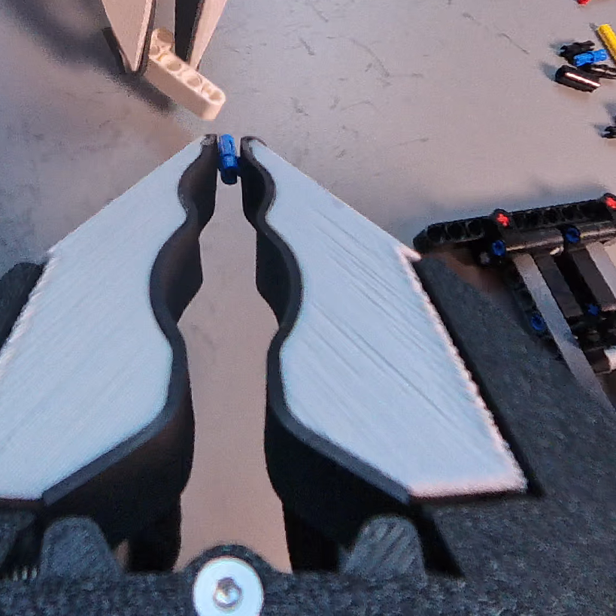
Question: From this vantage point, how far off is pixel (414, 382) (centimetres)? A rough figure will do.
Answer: 8 cm.

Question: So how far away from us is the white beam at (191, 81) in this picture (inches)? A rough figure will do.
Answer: 7 in.

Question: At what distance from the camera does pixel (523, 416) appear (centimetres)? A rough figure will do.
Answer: 8 cm.

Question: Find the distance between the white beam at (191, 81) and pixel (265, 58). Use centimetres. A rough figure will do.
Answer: 4 cm.

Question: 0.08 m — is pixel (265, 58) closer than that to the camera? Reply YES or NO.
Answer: NO.

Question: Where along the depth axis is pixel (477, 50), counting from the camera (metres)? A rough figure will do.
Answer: 0.24 m.

